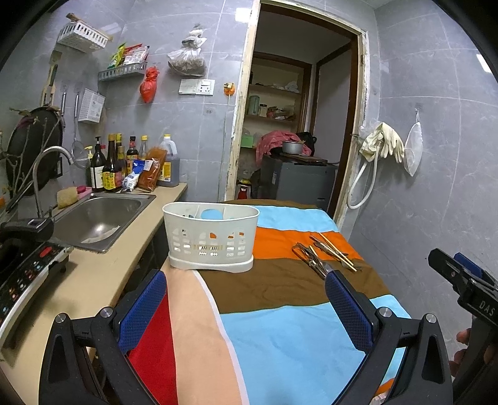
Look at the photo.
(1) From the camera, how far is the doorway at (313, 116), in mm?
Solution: 1850
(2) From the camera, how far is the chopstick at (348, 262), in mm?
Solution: 455
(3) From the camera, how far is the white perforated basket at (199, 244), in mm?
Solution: 354
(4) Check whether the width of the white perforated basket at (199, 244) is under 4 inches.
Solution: Nope.
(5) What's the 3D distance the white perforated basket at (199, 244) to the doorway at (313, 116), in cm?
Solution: 209.3
